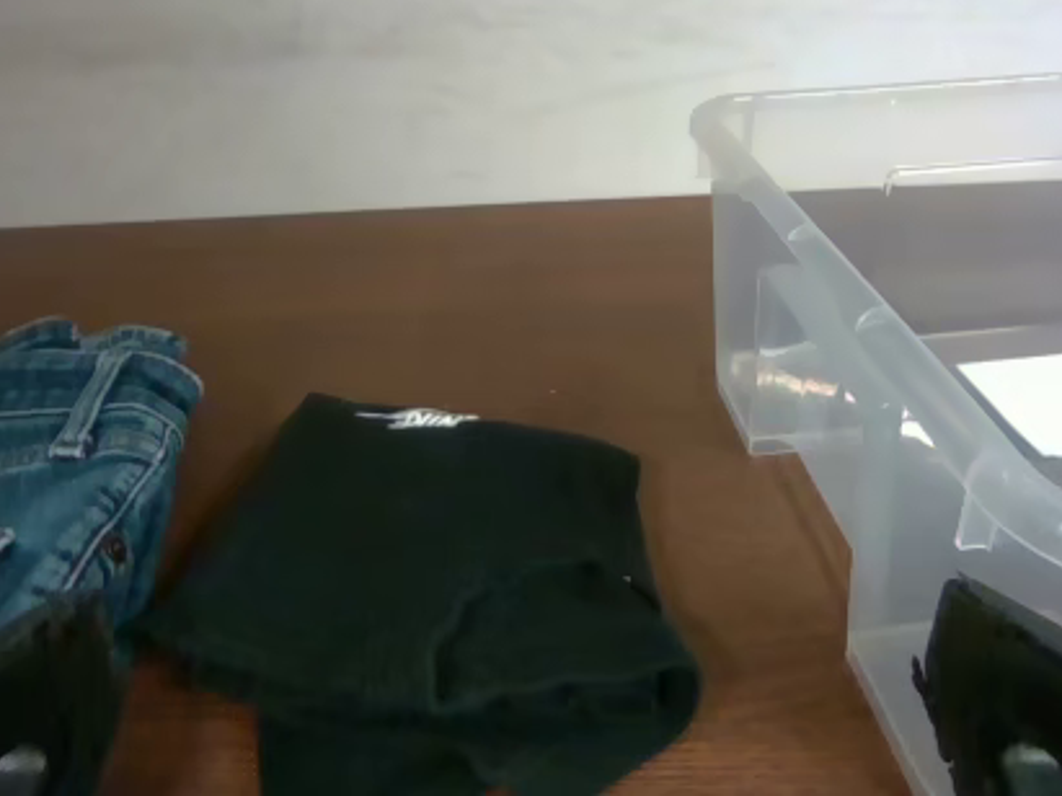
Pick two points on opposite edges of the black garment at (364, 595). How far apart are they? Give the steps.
Physical span ≈ 16.2 cm
Opposite edges: (171, 595), (655, 595)
Span in pixels = 655 − 171 = 484 px
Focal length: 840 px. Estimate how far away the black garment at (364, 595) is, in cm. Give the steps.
Distance from the camera = focal length × physical span / span in pixels = 840 × 16.2 / 484 = 28.1 cm
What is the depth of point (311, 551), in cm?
29.1
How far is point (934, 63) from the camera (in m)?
0.594
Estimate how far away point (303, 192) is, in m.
0.638
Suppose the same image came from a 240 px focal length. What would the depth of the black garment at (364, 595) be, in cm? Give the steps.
Distance from the camera = focal length × physical span / span in pixels = 240 × 16.2 / 484 = 8.0 cm
